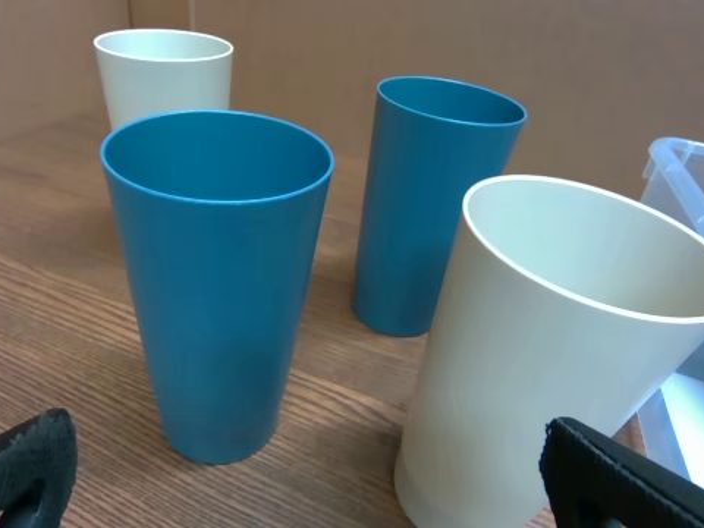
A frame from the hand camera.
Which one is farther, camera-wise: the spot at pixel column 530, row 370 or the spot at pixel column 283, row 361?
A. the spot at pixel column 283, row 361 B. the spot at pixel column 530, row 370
A
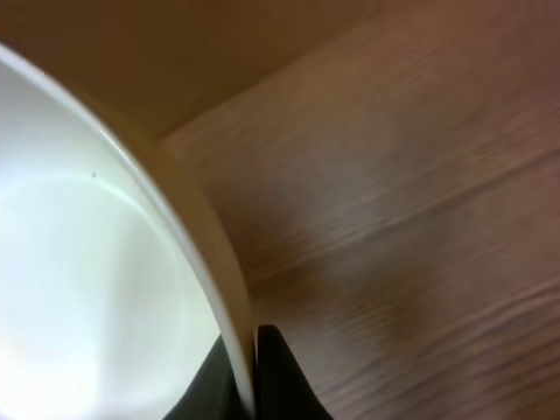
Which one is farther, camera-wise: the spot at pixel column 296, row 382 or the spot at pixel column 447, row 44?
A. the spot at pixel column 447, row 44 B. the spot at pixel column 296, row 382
A
